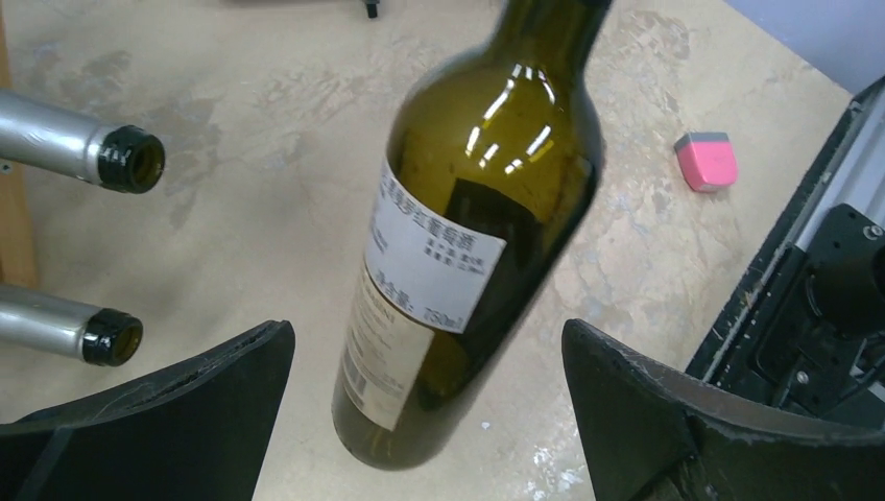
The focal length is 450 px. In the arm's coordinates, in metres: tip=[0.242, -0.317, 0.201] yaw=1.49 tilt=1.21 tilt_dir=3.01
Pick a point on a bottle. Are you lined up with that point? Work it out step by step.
Bottle: pixel (493, 162)
Spot straight below the gripper: (421, 342)
Error right in the picture ≈ 0.015 m
Error up in the picture ≈ 0.039 m
Picture right, in the arm's axes = (cos(yaw), sin(yaw)) = (cos(1.49), sin(1.49)) = (0.081, 0.997)
Picture up, in the arm's axes = (-sin(yaw), cos(yaw)) = (-0.997, 0.081)
Move = error right · picture right + error up · picture up = 0.015 · (0.081, 0.997) + 0.039 · (-0.997, 0.081) = (-0.038, 0.018) m
New position = tip + move = (0.242, -0.317) + (-0.038, 0.018) = (0.204, -0.299) m
Length of the move = √((-0.038)² + 0.018²) = 0.042 m
Lined up (within 0.02 m)? 0.042 ≥ 0.02, so no
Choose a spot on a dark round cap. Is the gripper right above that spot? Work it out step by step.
Dark round cap: pixel (115, 329)
Spot straight below the gripper: (421, 342)
Error right in the picture ≈ -0.152 m
Error up in the picture ≈ 0.017 m
Picture right, in the arm's axes = (cos(yaw), sin(yaw)) = (cos(1.49), sin(1.49)) = (0.081, 0.997)
Picture up, in the arm's axes = (-sin(yaw), cos(yaw)) = (-0.997, 0.081)
Move = error right · picture right + error up · picture up = -0.152 · (0.081, 0.997) + 0.017 · (-0.997, 0.081) = (-0.029, -0.150) m
New position = tip + move = (0.242, -0.317) + (-0.029, -0.150) = (0.213, -0.467) m
Length of the move = √((-0.029)² + (-0.150)²) = 0.153 m
Lined up (within 0.02 m)? 0.153 ≥ 0.02, so no
